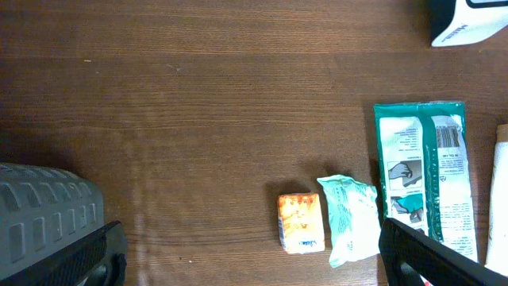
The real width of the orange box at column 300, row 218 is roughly 6 cm.
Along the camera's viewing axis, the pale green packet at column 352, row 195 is 32 cm out.
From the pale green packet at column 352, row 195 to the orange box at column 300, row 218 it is 7 cm.
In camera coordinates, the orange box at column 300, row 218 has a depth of 34 cm.
